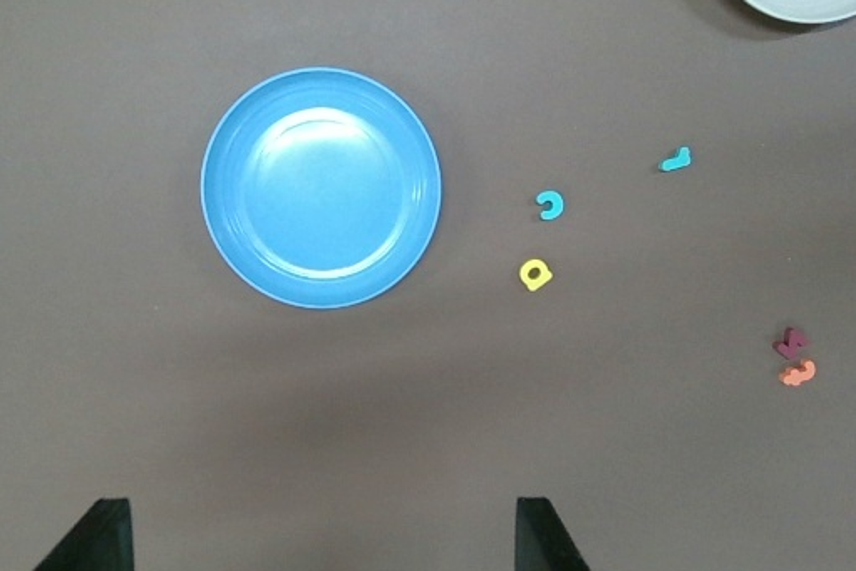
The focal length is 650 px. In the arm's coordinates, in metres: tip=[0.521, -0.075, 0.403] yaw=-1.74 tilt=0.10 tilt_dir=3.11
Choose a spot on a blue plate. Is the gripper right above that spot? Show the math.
Blue plate: at (319, 168)
Where the gripper would land: (348, 251)
Offset right in the picture ~ -0.023 m
Offset up in the picture ~ 0.071 m
Picture right, in the arm's axes = (cos(yaw), sin(yaw)) = (cos(-1.74), sin(-1.74)) = (-0.168, -0.986)
Picture up, in the arm's axes = (-sin(yaw), cos(yaw)) = (0.986, -0.168)
Move = offset right * picture right + offset up * picture up = -0.023 * (-0.168, -0.986) + 0.071 * (0.986, -0.168) = (0.074, 0.011) m
Goal = tip + move = (0.521, -0.075) + (0.074, 0.011) = (0.595, -0.064) m
Distance to move = sqrt(0.074**2 + 0.011**2) = 0.075 m
Lined up (within 0.02 m)? 0.075 >= 0.02, so no
